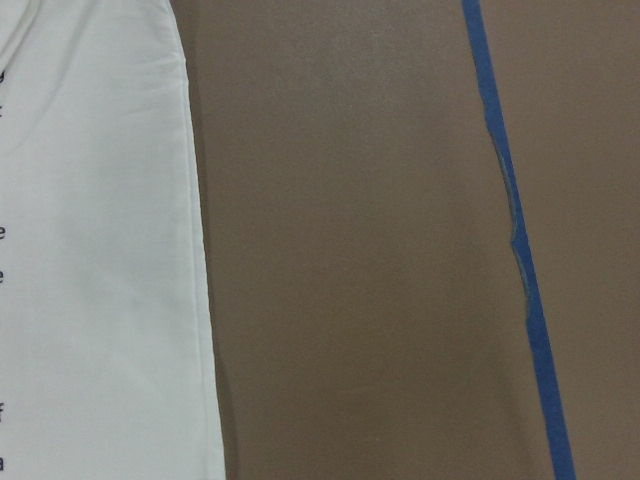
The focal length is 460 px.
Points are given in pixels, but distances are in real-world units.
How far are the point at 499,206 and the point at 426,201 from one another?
0.125 ft

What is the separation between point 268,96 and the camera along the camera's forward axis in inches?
9.96

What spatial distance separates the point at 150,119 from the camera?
24.7cm

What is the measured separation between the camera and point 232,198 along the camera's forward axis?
9.57 inches

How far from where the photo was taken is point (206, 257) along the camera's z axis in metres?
0.237

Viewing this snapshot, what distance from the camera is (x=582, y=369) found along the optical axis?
0.749 ft

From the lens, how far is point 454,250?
0.238 meters

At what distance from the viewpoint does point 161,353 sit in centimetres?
22.7

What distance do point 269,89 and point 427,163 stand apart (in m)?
0.095

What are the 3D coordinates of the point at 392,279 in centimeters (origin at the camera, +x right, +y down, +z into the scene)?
(3.6, 2.1, 23.6)

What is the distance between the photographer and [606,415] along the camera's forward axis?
0.225m

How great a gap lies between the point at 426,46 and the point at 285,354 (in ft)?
0.603

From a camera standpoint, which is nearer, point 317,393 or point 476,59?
point 317,393

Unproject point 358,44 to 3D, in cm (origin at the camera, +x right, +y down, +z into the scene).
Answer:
(2.1, -10.8, 25.8)

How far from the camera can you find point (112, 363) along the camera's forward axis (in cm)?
22.6

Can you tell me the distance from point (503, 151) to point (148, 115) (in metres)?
0.191

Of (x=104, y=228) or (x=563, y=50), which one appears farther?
(x=563, y=50)

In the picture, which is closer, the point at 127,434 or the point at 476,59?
the point at 127,434

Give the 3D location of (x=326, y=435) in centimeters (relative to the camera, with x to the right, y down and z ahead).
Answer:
(0.3, 9.5, 22.3)

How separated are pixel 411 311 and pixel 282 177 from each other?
0.317ft

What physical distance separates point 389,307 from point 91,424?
0.508 ft
